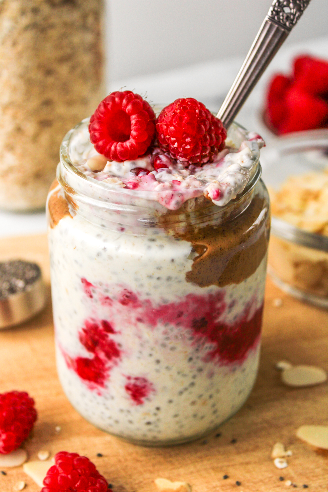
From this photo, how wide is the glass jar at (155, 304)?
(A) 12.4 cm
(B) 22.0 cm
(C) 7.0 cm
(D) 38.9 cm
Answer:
(C) 7.0 cm
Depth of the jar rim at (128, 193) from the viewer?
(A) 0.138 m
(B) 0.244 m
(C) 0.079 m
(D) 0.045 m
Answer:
(B) 0.244 m
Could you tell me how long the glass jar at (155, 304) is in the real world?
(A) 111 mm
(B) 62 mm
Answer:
(A) 111 mm
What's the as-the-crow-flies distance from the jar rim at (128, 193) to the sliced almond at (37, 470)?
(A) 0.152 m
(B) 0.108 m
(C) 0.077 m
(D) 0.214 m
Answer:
(B) 0.108 m
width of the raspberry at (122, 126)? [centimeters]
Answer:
2.3 cm
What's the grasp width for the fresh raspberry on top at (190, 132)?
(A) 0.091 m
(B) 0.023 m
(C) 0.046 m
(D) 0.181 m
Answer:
(B) 0.023 m
